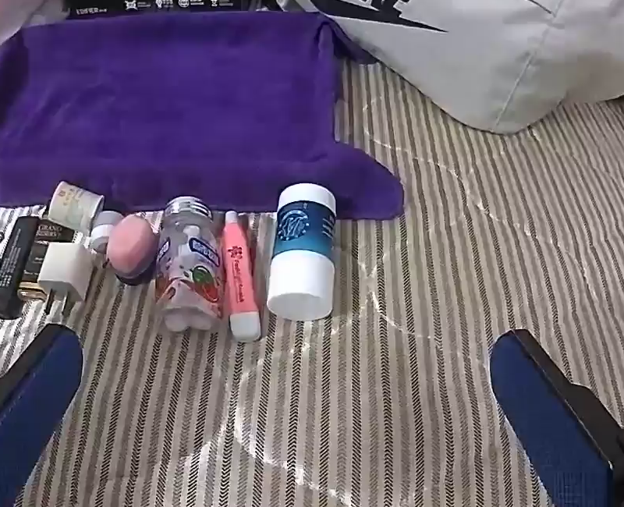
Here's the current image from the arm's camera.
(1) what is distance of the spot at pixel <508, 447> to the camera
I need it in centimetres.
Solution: 22.8 centimetres
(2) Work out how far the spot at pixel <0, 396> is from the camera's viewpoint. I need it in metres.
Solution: 0.074 metres
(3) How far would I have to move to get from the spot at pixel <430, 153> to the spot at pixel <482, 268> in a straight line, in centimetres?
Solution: 10.6 centimetres
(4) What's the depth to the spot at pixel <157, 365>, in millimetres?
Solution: 253 millimetres
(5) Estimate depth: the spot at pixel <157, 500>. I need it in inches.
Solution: 8.3 inches
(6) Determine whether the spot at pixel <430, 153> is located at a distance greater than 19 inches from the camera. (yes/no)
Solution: no
